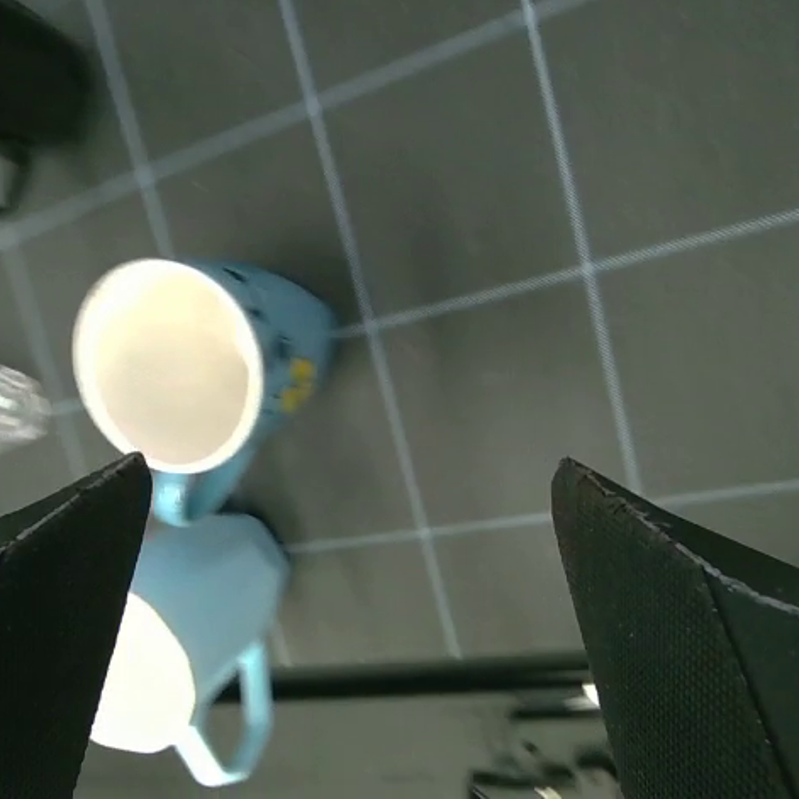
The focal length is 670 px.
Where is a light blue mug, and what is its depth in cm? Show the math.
Position in the image: (197, 357)
Edge pixels: (117, 446), (259, 270)
Apparent size = sqrt((259 - 117)**2 + (446 - 270)**2) = 226 px
True size ~ 9.0 cm
Depth = focal length * true size / apparent size = 670 * 9.0 / 226 = 26.7 cm
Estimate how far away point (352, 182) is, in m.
0.316
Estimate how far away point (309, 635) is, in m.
0.377
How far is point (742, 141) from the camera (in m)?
0.258
